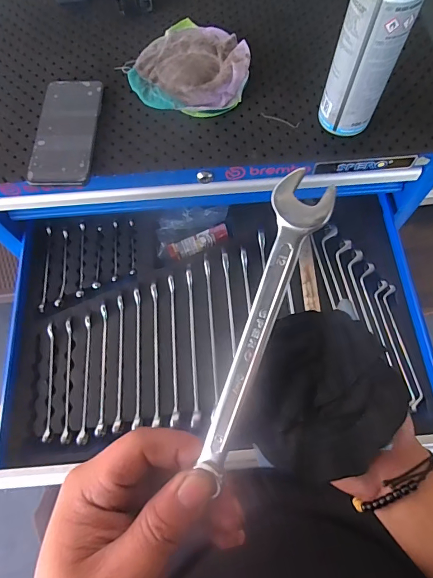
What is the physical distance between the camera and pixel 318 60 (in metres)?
0.531

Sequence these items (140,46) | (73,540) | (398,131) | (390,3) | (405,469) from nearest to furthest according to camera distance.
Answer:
(73,540) → (405,469) → (390,3) → (398,131) → (140,46)

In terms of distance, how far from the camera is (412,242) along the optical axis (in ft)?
4.737

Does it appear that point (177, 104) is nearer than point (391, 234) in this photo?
Yes

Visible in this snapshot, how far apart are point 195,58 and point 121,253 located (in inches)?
11.72

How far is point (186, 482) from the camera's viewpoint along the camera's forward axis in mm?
179

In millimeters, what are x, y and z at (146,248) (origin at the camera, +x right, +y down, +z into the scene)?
(-112, -65, 609)

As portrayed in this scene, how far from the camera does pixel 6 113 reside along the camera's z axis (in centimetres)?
50.4

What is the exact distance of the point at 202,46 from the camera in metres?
0.523

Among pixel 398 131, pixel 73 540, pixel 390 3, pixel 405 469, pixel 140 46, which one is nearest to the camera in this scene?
pixel 73 540

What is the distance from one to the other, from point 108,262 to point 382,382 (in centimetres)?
44.1

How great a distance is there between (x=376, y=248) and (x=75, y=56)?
53.3 centimetres

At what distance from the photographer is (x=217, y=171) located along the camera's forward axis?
0.487m

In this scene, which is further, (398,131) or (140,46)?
(140,46)

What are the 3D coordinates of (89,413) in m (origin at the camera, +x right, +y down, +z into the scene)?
(-0.174, 0.169, 0.520)

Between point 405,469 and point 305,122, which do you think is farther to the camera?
point 305,122

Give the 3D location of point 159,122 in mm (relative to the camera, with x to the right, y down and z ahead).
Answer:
(-75, -217, 495)

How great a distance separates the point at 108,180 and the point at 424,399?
1.661 ft

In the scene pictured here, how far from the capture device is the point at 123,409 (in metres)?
0.519

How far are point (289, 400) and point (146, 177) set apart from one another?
31.2 cm

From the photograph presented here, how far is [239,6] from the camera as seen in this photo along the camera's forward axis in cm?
57.3

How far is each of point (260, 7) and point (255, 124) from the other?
0.740 feet

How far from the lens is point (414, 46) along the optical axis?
52.3cm
